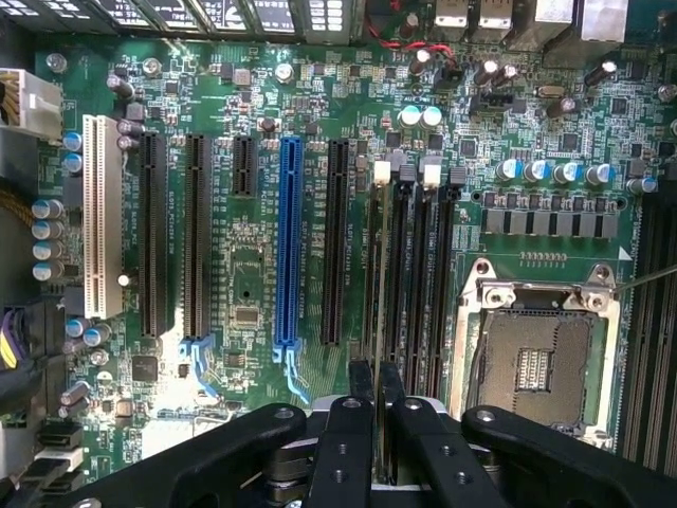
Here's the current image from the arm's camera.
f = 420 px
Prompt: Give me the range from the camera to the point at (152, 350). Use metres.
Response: 0.192 m

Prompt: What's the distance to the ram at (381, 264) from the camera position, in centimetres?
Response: 18.1 cm

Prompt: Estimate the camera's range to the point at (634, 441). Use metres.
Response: 0.197 m

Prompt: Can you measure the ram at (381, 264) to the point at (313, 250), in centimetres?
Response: 3.1 cm

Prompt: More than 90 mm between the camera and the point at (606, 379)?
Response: yes

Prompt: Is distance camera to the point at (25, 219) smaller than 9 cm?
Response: no

